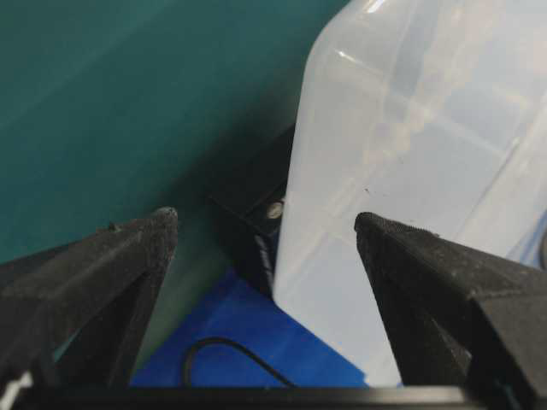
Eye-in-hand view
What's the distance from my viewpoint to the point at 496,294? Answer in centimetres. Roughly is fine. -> 9 centimetres.
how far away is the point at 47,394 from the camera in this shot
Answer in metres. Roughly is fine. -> Roughly 0.09 metres from the viewpoint.
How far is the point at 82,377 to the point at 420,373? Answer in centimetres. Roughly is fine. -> Best guess: 8 centimetres.
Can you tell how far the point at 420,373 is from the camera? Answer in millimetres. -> Estimated at 123 millimetres.
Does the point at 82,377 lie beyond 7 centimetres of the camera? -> Yes
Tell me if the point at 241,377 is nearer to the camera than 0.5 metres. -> Yes
